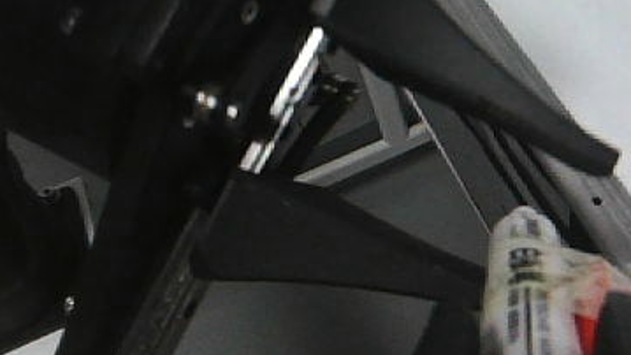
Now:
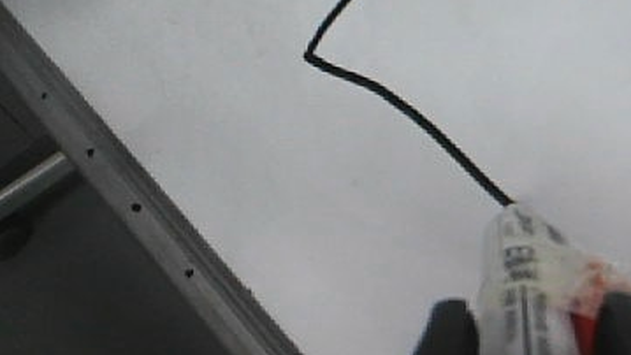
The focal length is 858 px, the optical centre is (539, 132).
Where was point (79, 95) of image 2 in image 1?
[550, 91]
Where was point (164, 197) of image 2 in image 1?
[627, 197]
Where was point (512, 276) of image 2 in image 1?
moved
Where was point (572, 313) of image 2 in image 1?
moved
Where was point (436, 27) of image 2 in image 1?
out of view
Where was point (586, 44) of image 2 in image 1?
out of view
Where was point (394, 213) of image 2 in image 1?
out of view
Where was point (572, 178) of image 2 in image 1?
out of view
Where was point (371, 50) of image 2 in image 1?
out of view
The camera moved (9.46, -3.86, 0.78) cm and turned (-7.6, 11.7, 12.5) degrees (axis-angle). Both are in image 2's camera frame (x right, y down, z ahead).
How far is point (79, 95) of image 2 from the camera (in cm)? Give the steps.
Same point in image 1: (550, 91)
Lens distortion: small
With the camera's turn undone = (550, 91) rotated by (7.6, -11.7, -12.5) degrees = (350, -8)
Shift in x = 350 - 79 = 271 px
Pixels from centre = 350 - 539 = -189 px
Depth = (focal length * move right - pixels from centre * move ahead) / shift = (858 * 9.46 - (-189) * 0.78) / 271 = (8116.68 - (-147.42)) / 271 = 8264.1 / 271 = 30.5 cm
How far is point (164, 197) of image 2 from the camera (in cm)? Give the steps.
Same point in image 1: (627, 197)
Lens distortion: small
With the camera's turn undone = (627, 197) rotated by (7.6, -11.7, -12.5) degrees = (452, 82)
Shift in x = 452 - 164 = 288 px
Pixels from centre = 452 - 539 = -87 px
Depth = (focal length * move right - pixels from centre * move ahead) / shift = (858 * 9.46 - (-87) * 0.78) / 288 = (8116.68 - (-67.86)) / 288 = 8184.54 / 288 = 28.4 cm
